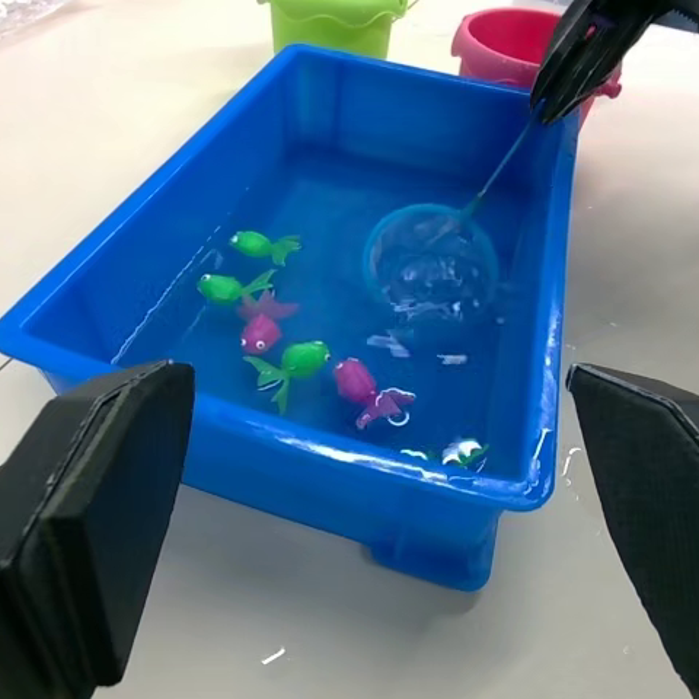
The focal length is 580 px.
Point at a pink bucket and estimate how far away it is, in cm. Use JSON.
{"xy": [498, 58], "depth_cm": 36.4}
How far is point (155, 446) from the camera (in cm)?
7.8
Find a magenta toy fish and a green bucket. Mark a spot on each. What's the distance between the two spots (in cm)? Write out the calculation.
Magenta toy fish: at (356, 382), depth ≈ 24.8 cm
Green bucket: at (345, 25), depth ≈ 39.0 cm
Difference in the image plane ≈ 23.5 cm
Depth difference = 39.0 − 24.8 = 14.2 cm
Distance = √(difference in the image plane² + depth difference²) = √(23.5² + 14.2²) = 27.5 cm
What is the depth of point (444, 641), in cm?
20.4
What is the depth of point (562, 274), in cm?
23.8
